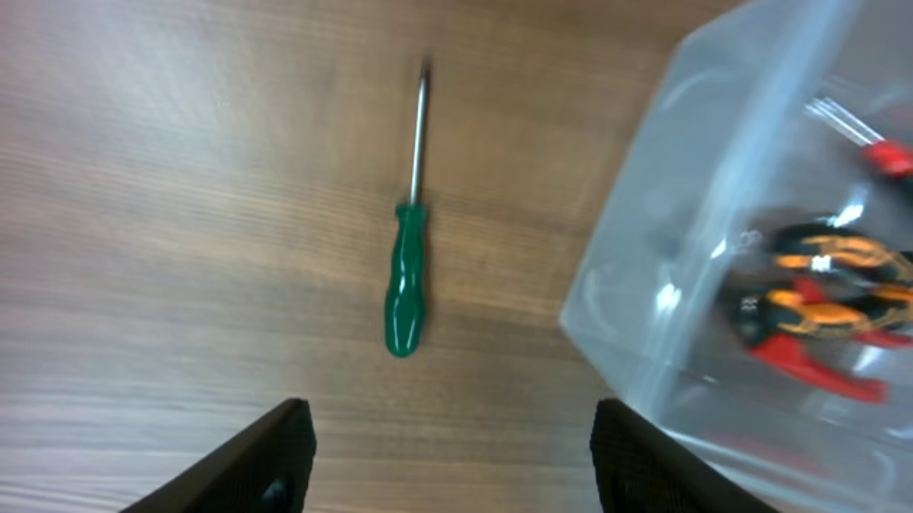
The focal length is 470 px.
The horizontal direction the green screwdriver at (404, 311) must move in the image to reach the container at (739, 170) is right.
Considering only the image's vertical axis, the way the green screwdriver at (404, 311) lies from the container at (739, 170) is down.
